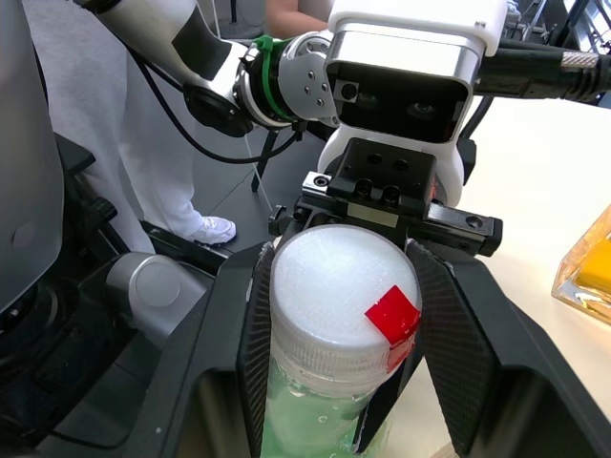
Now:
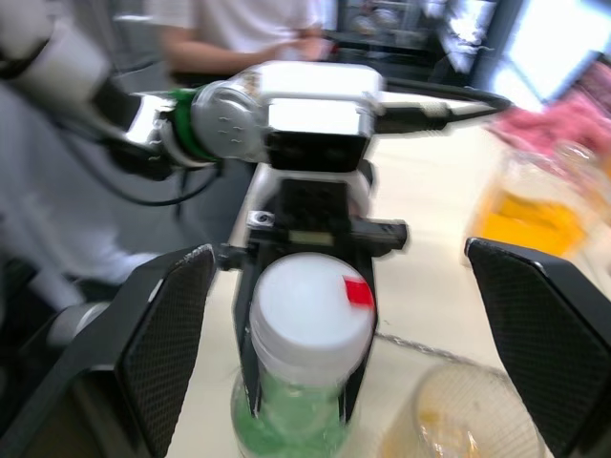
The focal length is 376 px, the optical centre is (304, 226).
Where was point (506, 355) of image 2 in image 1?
on the gripper
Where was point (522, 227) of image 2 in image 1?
out of view
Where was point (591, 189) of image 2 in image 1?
out of view
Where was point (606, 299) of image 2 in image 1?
on the gripper
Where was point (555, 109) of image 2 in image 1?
out of view
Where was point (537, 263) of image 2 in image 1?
on the gripper
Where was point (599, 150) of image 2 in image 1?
out of view
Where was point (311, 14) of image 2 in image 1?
out of view
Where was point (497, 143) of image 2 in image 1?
out of view
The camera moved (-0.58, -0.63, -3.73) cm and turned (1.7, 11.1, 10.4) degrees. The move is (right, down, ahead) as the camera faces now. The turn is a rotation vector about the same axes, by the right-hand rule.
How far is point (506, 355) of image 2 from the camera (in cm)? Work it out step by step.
Same point in image 1: it moves with the camera, so can't triangulate
Depth by eye ≈ 8.3 cm
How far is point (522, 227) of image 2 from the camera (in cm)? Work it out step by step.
Same point in image 1: out of view, so can't triangulate
Depth by eye ≈ 34.5 cm
